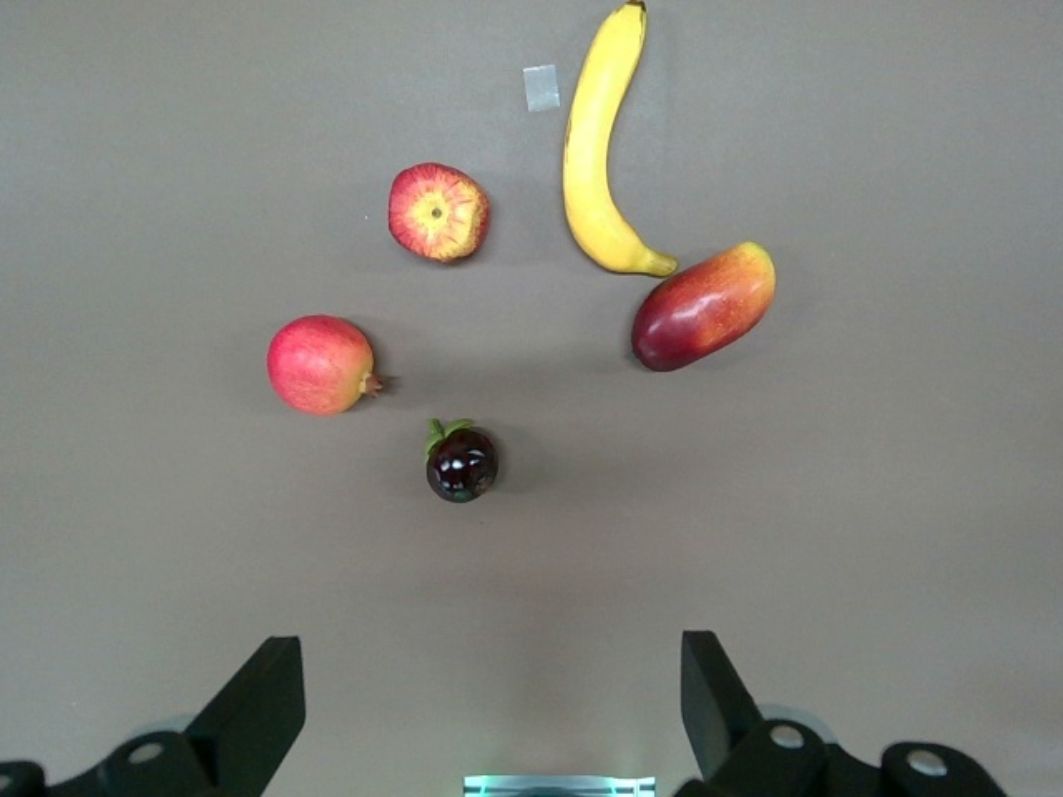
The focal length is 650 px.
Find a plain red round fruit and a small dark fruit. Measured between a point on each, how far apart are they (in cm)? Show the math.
Plain red round fruit: pixel (323, 364), depth ~ 46.9 cm
Small dark fruit: pixel (462, 464), depth ~ 50.4 cm
Offset across the image ~ 12.4 cm
Depth offset = 50.4 - 46.9 = 3.5 cm
Distance = sqrt(offset across the image**2 + depth offset**2) = sqrt(12.4**2 + 3.5**2) = 12.9 cm
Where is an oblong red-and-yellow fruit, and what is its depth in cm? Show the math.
Pixel: (703, 308)
Edges: (632, 344), (774, 273)
Apparent span = sqrt((774 - 632)**2 + (344 - 273)**2) = 159 px
Physical span ~ 11.5 cm
Distance from the camera = focal length * physical span / apparent span = 650 * 11.5 / 159 = 47.0 cm
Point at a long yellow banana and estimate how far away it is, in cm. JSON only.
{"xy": [595, 143], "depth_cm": 45.3}
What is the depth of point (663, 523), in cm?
57.1
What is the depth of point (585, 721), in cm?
63.4
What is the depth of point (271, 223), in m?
0.508
